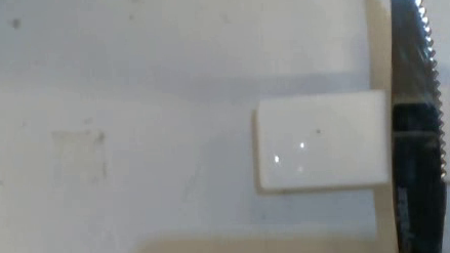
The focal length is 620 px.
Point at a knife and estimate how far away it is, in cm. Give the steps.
Position in the image: (417, 135)
Edges: (391, 146), (443, 145)
Size in the image = √((443 - 391)² + (146 - 145)²) = 52 px
Physical size ≈ 1.4 cm
Depth = focal length × physical size / size in the image = 620 × 1.4 / 52 = 16.7 cm
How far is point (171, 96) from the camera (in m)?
0.220
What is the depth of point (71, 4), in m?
0.221
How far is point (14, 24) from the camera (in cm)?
22.3
